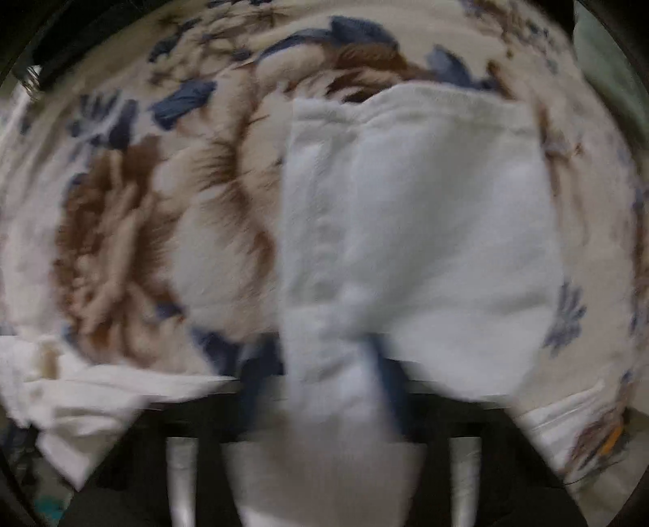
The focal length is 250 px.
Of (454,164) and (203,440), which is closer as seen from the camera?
(203,440)

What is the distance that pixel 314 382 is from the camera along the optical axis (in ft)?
0.29

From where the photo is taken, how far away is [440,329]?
87mm

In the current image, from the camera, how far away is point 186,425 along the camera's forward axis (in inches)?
2.26

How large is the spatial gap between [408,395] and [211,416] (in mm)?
62

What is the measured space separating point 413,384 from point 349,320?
3.3 centimetres

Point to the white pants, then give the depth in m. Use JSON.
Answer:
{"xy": [413, 226], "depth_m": 0.086}

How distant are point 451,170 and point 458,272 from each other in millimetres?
40

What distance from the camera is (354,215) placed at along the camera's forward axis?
9.0 cm

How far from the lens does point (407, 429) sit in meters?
0.07

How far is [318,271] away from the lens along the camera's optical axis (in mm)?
90

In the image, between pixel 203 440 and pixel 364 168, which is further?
pixel 364 168

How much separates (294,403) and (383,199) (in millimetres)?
84

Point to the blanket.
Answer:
(142, 226)

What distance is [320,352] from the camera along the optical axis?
0.09 metres

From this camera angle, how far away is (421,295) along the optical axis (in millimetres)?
89

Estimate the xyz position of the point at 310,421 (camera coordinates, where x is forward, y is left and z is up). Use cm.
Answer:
(8.5, 0.5, -5.7)

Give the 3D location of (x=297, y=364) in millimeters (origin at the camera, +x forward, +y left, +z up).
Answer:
(87, 9, -33)
